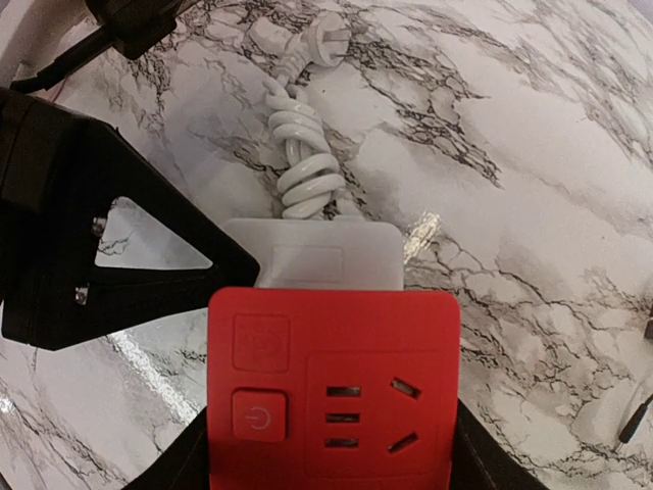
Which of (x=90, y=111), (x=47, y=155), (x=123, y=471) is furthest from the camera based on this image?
(x=90, y=111)

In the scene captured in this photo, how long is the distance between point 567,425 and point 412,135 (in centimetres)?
18.7

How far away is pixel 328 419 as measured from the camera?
0.236ft

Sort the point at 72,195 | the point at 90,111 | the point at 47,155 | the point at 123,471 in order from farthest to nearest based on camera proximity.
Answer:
the point at 90,111 > the point at 123,471 > the point at 72,195 > the point at 47,155

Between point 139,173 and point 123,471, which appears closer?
point 139,173

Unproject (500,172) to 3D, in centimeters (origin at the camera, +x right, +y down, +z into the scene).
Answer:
(10.1, -3.9, 17.4)

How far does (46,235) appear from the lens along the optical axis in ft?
0.226

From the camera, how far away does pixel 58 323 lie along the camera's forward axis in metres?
0.078

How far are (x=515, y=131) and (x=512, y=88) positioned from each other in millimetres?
33

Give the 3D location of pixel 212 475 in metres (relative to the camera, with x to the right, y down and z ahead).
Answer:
(-0.026, 0.057, 0.071)

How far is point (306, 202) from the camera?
15.5 cm

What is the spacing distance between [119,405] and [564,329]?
0.248 meters

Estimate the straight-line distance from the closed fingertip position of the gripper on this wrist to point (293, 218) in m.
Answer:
0.088

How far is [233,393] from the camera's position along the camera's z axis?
73 millimetres

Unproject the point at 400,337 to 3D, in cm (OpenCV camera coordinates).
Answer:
(1.8, 2.1, 7.5)

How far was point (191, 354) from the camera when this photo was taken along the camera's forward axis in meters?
0.163

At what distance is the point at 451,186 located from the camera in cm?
17.4

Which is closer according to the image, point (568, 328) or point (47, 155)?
point (47, 155)

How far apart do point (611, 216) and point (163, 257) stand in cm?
26.5

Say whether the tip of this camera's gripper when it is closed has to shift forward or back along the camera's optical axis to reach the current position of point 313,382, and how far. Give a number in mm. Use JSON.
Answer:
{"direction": "back", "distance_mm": 20}

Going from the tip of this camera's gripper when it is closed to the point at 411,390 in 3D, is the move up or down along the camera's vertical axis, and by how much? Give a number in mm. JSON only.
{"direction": "up", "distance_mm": 18}

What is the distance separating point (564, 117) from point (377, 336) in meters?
0.207

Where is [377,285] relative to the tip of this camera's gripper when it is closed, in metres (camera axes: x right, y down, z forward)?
(0.022, -0.035, 0.043)

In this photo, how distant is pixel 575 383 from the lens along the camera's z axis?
15.0 cm

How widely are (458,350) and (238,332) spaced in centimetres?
5.1

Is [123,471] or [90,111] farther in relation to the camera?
[90,111]

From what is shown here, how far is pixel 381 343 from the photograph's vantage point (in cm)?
7.5
